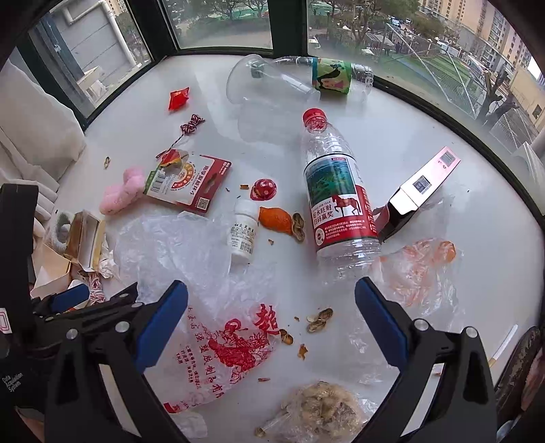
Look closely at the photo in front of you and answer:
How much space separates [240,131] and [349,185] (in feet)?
0.652

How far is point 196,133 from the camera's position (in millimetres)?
306

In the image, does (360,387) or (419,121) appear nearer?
(360,387)

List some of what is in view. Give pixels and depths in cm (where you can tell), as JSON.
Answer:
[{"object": "red card package", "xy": [191, 184], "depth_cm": 25.3}, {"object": "clear cup", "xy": [266, 83]}, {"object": "pink-white box", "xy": [419, 184], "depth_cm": 17.4}, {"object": "small white pill bottle", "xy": [243, 232], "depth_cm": 20.4}, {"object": "red label", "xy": [337, 194], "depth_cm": 17.6}]

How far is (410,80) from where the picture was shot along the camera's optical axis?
26.7cm

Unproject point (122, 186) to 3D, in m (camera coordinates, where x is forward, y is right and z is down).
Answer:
(0.248, -0.219, -0.058)

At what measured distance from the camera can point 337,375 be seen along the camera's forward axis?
0.556 ft

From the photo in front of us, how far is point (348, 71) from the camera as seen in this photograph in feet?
0.855

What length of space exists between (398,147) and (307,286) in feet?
0.817

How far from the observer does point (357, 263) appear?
15.7 centimetres

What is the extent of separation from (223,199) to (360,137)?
0.219 metres

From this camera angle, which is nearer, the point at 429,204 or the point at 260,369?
the point at 260,369

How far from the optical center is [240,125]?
0.986 feet

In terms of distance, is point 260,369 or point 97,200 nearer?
point 260,369

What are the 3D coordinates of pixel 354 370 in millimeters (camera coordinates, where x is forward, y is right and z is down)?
(169, 89, 153)

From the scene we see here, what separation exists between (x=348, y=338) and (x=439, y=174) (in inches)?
8.25

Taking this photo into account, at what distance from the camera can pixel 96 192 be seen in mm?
295

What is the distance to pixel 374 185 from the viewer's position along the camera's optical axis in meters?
0.242
